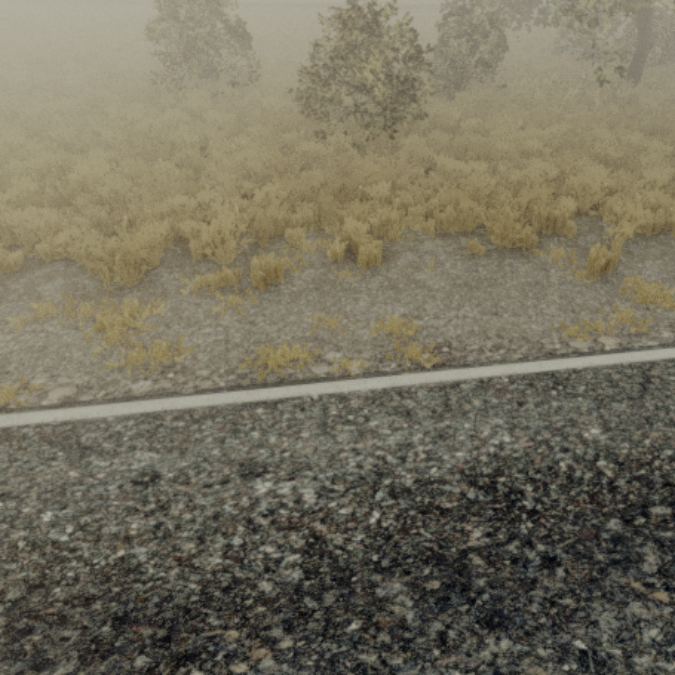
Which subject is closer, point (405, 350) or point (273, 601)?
point (273, 601)

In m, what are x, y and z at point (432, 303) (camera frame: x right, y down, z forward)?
(1.24, -0.46, 6.01)

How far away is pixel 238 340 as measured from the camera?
562 centimetres

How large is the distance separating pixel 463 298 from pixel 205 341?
127 inches

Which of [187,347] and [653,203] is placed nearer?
[187,347]

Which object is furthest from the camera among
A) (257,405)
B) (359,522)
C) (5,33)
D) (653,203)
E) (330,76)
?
(5,33)

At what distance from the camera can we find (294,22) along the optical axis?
92.3ft

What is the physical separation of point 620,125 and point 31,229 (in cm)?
1251

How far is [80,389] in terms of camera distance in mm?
5116

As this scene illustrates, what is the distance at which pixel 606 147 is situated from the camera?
9.26 meters

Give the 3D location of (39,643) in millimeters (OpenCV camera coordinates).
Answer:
(-1740, 1779, 3210)

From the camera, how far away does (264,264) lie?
6340mm

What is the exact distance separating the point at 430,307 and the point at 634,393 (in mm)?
2437

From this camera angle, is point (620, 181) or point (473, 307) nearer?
point (473, 307)

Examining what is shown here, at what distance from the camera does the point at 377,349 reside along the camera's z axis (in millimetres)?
5381

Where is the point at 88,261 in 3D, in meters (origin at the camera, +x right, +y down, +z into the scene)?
(-3.35, -1.07, 6.71)

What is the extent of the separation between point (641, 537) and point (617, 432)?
98 cm

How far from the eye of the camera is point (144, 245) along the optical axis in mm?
6526

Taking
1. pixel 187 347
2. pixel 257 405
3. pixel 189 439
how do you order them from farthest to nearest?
1. pixel 187 347
2. pixel 257 405
3. pixel 189 439

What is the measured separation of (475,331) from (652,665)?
3373mm

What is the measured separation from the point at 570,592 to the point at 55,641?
3.18 meters

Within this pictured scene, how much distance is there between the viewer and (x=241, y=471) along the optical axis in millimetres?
4061

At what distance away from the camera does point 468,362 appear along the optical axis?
202 inches
